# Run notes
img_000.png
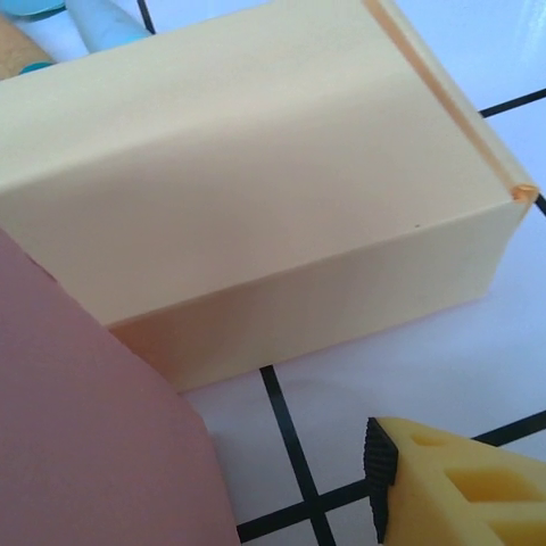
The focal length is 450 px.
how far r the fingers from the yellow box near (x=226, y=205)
54 mm
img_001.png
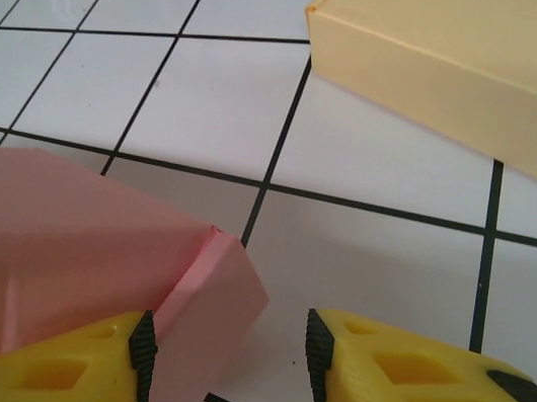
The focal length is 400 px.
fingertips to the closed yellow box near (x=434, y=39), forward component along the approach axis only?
107 mm
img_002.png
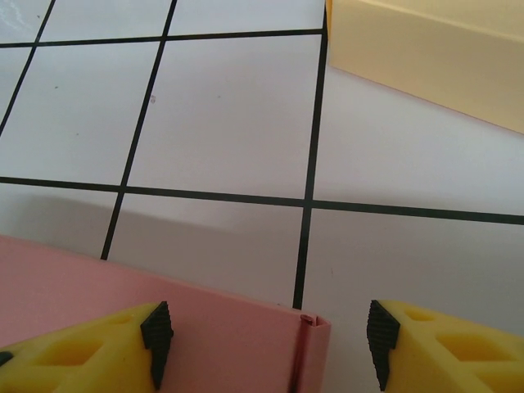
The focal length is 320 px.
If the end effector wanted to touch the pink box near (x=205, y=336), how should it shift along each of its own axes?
19 mm left, 5 mm down, 2 mm back
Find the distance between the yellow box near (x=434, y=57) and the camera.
131 mm
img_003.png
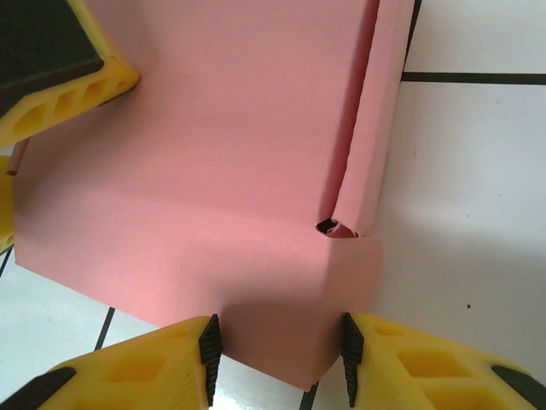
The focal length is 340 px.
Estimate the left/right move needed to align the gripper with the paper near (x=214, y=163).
20 mm left
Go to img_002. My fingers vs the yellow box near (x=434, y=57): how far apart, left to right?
68 mm right
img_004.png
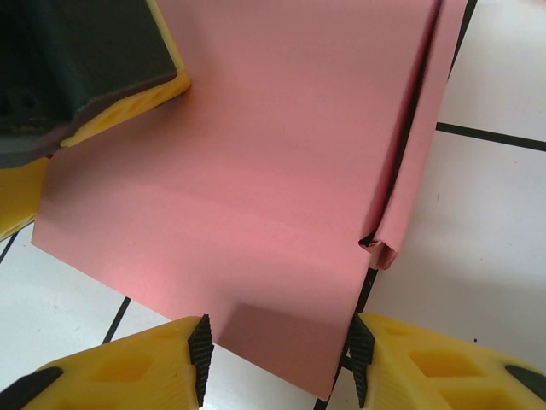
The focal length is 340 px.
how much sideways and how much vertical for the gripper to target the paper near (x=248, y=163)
10 mm left, 38 mm up
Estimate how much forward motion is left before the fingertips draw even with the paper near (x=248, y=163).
31 mm
